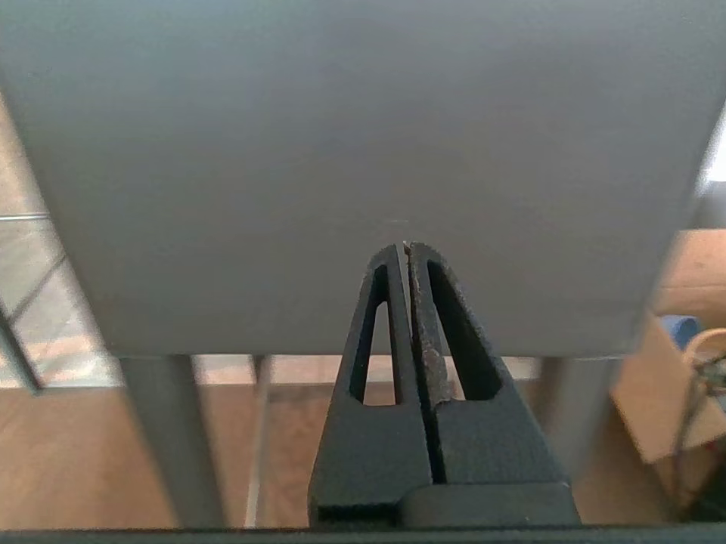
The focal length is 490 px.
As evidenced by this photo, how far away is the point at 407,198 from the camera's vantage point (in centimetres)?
29.2

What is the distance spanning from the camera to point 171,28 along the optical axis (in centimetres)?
23.0

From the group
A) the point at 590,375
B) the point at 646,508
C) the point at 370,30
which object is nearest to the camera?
the point at 370,30

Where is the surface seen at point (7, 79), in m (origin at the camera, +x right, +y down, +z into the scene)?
(-0.175, -0.095, 0.239)

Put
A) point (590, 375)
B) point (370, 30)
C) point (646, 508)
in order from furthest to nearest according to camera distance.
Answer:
point (646, 508) > point (590, 375) > point (370, 30)

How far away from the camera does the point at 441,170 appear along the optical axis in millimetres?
283

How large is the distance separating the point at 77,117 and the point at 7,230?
1.53 metres

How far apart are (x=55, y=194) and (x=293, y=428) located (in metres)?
0.73

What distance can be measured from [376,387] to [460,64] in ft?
2.72

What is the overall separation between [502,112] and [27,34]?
0.24 meters

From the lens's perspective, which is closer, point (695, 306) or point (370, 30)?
point (370, 30)

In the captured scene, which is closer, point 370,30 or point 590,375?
point 370,30

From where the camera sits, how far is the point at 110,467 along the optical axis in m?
0.85

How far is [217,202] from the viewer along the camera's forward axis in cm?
28.4

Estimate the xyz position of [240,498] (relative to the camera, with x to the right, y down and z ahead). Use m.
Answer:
(-0.202, 0.378, 0.807)

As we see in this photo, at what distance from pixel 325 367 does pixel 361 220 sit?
2.585ft

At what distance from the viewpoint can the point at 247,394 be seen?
980mm

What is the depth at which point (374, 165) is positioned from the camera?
10.97 inches

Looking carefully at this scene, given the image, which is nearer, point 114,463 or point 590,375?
point 590,375

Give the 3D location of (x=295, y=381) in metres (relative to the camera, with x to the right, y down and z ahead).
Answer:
(-0.138, 0.227, 1.009)

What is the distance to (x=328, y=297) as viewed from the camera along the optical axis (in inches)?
12.87

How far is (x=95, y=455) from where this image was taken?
871 mm

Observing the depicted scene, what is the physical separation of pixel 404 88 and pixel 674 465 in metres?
0.69
